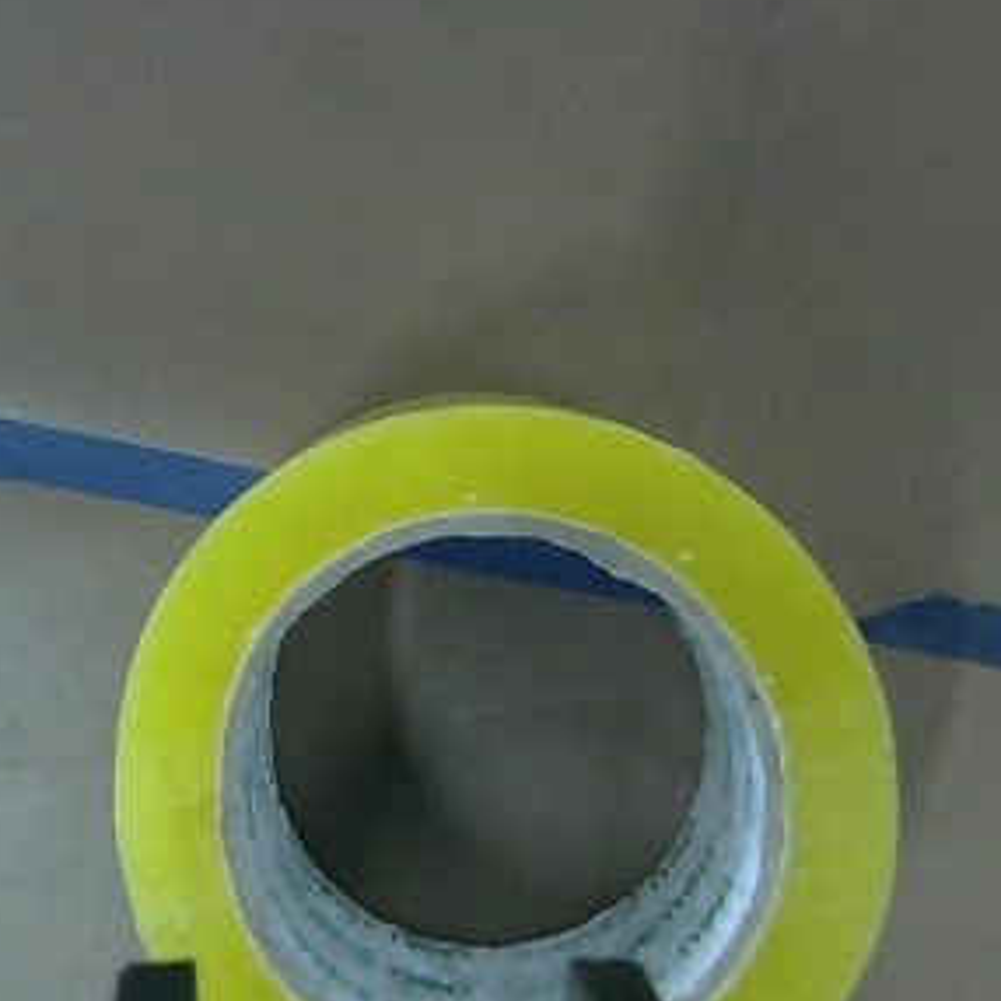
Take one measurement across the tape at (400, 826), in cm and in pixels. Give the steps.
Actual span ~ 10.7 cm
Edge pixels: (143, 928), (859, 645)
Apparent span = sqrt((859 - 143)**2 + (928 - 645)**2) = 770 px
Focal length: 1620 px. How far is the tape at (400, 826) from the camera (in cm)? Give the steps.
Distance = focal length * actual span / apparent span = 1620 * 10.7 / 770 = 22.5 cm
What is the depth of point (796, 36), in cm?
26.1
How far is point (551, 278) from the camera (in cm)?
26.7
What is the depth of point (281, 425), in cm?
27.4
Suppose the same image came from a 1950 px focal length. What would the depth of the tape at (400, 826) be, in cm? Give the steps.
Distance = focal length * actual span / apparent span = 1950 * 10.7 / 770 = 27.1 cm
